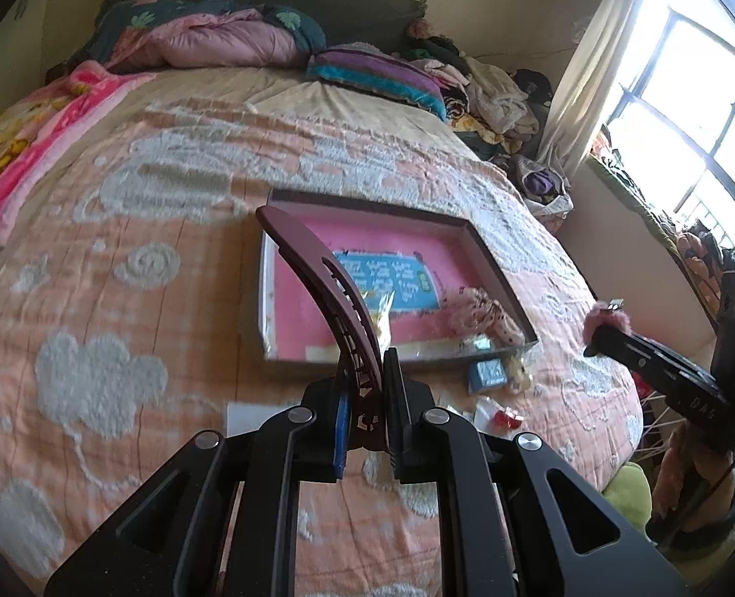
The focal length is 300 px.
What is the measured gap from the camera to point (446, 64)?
50.18 inches

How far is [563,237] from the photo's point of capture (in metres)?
1.615

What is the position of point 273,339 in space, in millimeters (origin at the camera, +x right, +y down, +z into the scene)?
(-83, 36, 256)

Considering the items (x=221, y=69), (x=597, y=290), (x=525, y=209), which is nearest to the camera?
(x=525, y=209)

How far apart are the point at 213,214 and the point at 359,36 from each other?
5.937 ft

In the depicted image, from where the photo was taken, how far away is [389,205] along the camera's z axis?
397 millimetres

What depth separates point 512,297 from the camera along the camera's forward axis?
1.176ft

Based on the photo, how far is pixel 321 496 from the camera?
0.188m

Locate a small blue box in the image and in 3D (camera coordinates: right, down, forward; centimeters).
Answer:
(487, 375), at (12.1, 7.9, 28.1)

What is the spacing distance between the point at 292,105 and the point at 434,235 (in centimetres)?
56.4

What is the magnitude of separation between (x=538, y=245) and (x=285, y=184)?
52.9cm

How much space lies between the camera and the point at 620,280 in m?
1.282

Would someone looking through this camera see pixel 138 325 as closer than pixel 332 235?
Yes

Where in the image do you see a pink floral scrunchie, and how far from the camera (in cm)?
(484, 314), 30.3 cm

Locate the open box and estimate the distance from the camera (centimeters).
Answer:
(490, 265), 39.9 centimeters

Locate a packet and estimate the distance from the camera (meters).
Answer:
[506, 419], 0.265 meters

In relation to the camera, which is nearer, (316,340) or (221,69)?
(316,340)

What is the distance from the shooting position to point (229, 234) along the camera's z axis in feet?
1.025

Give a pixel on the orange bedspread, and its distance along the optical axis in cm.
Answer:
(123, 268), 23.3 cm

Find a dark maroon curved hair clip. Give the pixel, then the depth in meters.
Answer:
(318, 268), 0.083 meters

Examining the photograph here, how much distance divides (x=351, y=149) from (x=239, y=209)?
31.6 cm

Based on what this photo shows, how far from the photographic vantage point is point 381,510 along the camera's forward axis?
194mm

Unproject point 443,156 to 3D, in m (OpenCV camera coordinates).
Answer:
(0.197, -0.363, 0.697)
